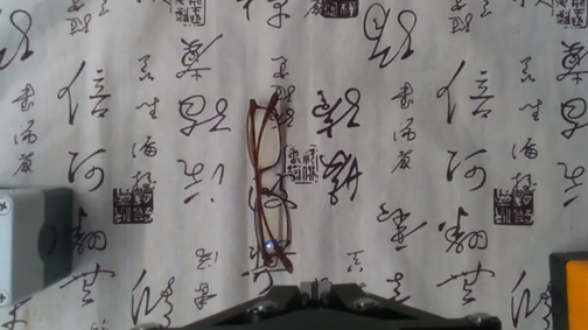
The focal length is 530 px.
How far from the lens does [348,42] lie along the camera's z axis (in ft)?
1.34

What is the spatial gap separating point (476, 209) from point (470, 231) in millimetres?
18

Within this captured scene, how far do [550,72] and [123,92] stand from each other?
334 millimetres

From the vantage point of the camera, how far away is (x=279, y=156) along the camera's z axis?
0.42 m

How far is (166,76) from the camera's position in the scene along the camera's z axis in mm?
418

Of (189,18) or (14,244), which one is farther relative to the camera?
(189,18)

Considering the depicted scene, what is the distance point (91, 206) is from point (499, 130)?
0.33 metres

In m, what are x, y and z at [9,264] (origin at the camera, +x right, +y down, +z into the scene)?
(-0.178, 0.062, 0.347)

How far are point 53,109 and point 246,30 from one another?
163 millimetres

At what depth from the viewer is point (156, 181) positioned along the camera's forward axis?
0.42 meters

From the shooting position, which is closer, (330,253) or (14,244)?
(14,244)

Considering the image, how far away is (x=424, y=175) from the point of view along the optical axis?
410 millimetres

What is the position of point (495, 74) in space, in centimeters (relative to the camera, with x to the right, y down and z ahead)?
(15.8, -7.1, 40.4)

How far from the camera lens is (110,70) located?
0.42m

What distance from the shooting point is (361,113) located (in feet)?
1.35

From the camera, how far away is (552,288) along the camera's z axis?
40.0cm

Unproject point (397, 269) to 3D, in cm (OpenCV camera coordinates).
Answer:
(8.1, 8.2, 41.3)

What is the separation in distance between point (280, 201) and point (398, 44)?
0.15m

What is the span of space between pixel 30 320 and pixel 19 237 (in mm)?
110

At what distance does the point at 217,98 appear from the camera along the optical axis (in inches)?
16.41

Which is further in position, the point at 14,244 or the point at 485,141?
the point at 485,141
